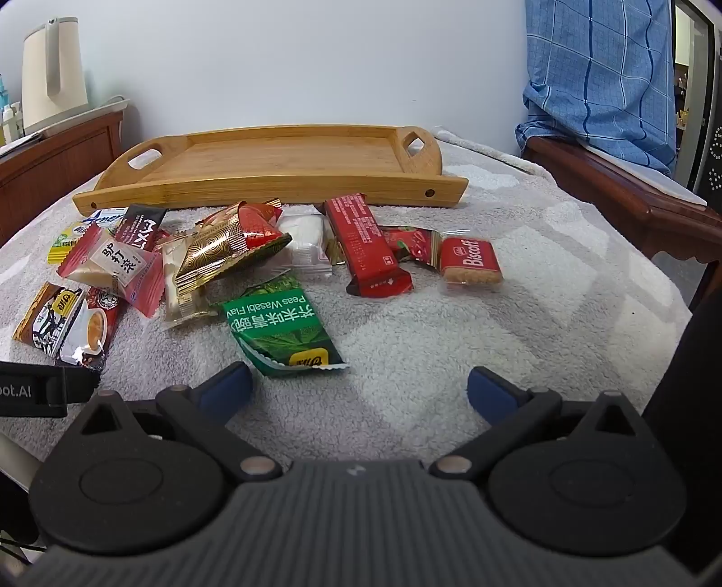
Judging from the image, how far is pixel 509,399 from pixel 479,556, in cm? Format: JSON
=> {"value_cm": 6.7}
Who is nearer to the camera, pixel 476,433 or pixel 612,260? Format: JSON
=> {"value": "pixel 476,433"}
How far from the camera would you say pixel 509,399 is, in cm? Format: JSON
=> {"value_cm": 9.3}
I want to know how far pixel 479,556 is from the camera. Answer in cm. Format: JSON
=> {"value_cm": 3.4}
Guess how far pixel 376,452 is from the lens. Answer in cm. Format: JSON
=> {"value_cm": 12.5}
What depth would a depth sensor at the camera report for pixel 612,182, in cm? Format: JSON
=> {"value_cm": 37.6}
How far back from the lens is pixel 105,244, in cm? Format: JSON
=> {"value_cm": 16.0}
